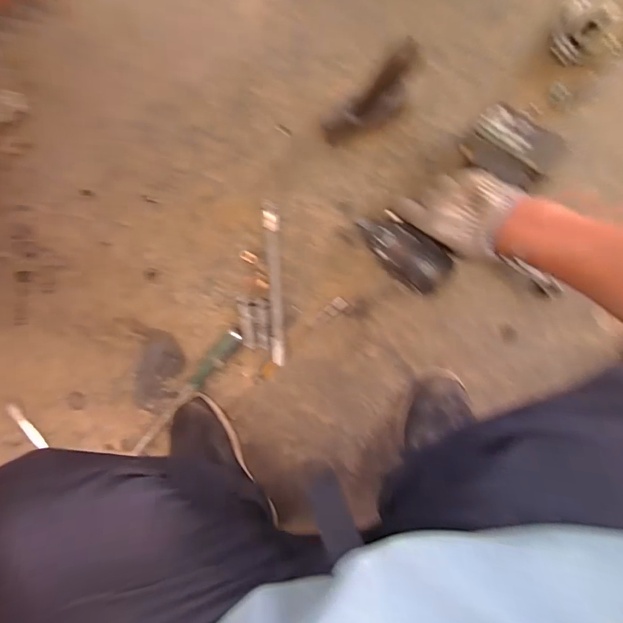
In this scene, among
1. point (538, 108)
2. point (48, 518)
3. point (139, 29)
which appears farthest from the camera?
point (538, 108)

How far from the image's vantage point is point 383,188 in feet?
1.911

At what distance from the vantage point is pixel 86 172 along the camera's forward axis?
542 millimetres

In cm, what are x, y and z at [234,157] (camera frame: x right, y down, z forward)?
(-11.2, -22.4, 55.5)

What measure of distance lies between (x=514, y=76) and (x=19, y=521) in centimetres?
72.4

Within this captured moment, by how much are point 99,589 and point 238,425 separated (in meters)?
0.376

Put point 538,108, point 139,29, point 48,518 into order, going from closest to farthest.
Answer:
1. point 48,518
2. point 139,29
3. point 538,108

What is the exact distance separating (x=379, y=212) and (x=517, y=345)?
0.283 m

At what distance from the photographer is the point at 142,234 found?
575 millimetres

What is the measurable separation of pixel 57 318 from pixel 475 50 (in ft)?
2.393

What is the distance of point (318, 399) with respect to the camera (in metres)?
0.629

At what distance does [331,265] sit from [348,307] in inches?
2.69

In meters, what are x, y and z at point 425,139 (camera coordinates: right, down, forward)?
(0.162, -0.248, 0.573)

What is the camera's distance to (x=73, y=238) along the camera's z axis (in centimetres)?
56.5

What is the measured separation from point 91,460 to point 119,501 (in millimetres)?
44

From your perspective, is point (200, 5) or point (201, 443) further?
point (201, 443)

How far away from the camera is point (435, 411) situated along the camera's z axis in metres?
0.577

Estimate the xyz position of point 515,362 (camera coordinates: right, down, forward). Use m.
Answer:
(0.299, 0.073, 0.627)

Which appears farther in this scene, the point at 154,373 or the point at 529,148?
the point at 154,373

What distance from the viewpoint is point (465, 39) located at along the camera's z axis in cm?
54.0

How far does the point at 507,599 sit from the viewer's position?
0.224m

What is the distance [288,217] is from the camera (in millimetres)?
587

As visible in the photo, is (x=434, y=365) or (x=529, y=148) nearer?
(x=529, y=148)
